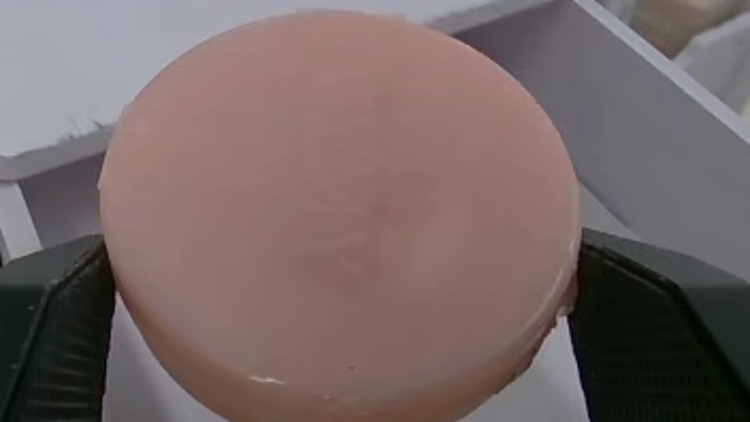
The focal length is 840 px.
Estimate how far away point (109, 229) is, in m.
0.09
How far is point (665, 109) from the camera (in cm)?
17.6
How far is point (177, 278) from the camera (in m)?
0.09
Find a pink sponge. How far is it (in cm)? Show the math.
Position in the image: (339, 199)
Opposite edges: (105, 230), (578, 230)
Span in pixels = 578 - 105 = 473 px
Physical span ~ 5.2 cm
Distance from the camera = focal length * physical span / span in pixels = 840 * 5.2 / 473 = 9.2 cm
